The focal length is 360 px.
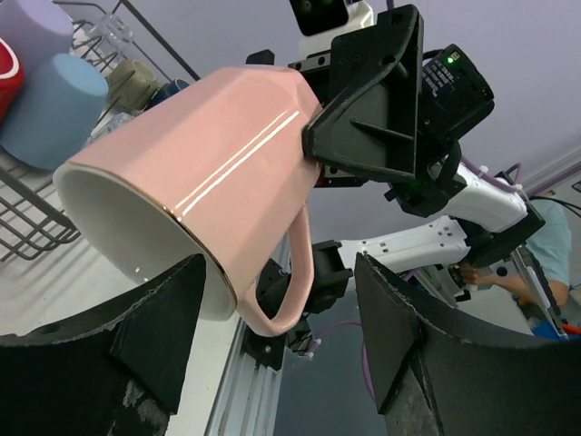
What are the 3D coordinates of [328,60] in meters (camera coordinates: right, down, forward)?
(0.022, -0.109, 0.240)

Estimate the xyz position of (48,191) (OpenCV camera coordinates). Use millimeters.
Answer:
(-276, -33, 389)

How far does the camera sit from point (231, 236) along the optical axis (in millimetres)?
116

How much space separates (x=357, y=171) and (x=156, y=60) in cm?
64.3

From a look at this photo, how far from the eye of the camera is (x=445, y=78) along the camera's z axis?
0.262 meters

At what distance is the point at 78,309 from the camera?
34.8 centimetres

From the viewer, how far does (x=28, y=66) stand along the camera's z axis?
351 millimetres

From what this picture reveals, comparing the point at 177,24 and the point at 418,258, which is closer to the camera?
the point at 418,258

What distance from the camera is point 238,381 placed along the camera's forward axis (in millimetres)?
450

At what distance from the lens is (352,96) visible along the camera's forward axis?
0.167m

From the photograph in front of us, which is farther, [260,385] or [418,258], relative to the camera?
[418,258]

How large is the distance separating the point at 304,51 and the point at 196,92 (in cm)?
15.4

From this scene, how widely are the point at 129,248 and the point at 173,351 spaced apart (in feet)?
0.224

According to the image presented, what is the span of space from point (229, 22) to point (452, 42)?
1.307ft

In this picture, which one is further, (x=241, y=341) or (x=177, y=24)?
(x=177, y=24)

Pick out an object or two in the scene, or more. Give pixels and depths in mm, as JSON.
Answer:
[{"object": "light blue cup", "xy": [54, 109], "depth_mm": 331}, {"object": "pink mug", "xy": [210, 154], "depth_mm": 118}, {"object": "thin handle", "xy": [300, 263], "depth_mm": 177}, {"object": "lavender cup", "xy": [36, 27], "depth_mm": 335}]

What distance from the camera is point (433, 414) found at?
74mm

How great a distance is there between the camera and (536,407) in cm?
4.4
